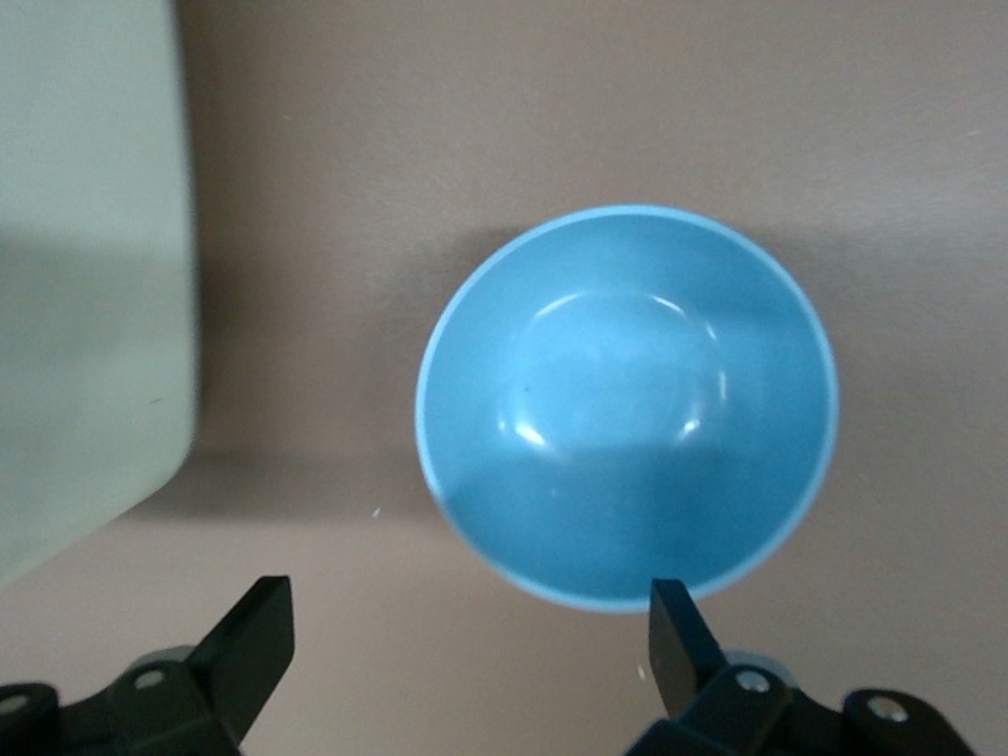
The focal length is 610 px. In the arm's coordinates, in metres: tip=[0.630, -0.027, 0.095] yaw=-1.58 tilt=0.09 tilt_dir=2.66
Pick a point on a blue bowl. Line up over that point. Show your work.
Blue bowl: at (627, 402)
Going straight down, the gripper lands at: (482, 555)
Error right in the image: about 0.054 m
Error up in the image: about 0.041 m
Image right, in the arm's axes = (cos(yaw), sin(yaw)) = (cos(-1.58), sin(-1.58)) = (-0.009, -1.000)
Image up, in the arm's axes = (-sin(yaw), cos(yaw)) = (1.000, -0.009)
Move = error right * image right + error up * image up = 0.054 * (-0.009, -1.000) + 0.041 * (1.000, -0.009) = (0.041, -0.054) m
New position = tip + move = (0.630, -0.027) + (0.041, -0.054) = (0.671, -0.081) m
Length of the move = sqrt(0.041^2 + (-0.054)^2) = 0.068 m
Already lined up (within 0.02 m)? 0.068 >= 0.02, so no
